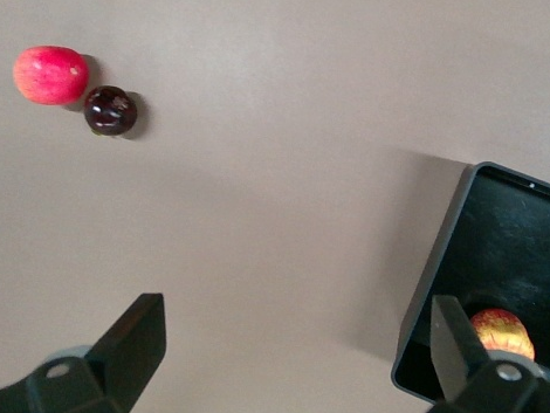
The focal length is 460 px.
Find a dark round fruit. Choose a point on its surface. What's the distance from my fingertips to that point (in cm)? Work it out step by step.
Where the fingertips would meet: pixel (298, 319), depth ~ 16.4 cm
Dark round fruit: pixel (110, 112), depth ~ 53.8 cm
Ahead = object depth - fingertip depth = 53.8 - 16.4 = 37.4 cm
Right of the fingertips ~ -24.7 cm
Down from the fingertips ~ -10.4 cm
Distance = sqrt(ahead**2 + right**2 + down**2) = sqrt(37.4**2 + (-24.7)**2 + (-10.4)**2) = 46.0 cm
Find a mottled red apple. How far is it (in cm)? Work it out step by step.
Position in the image: (50, 73)
Edge pixels: (50, 46), (50, 104)
Span in pixels = 104 - 46 = 58 px
Actual span ~ 7.0 cm
Distance from the camera = focal length * actual span / span in pixels = 460 * 7.0 / 58 = 55.5 cm
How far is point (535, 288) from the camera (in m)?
0.52
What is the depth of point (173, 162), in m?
0.58
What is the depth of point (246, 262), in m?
0.57
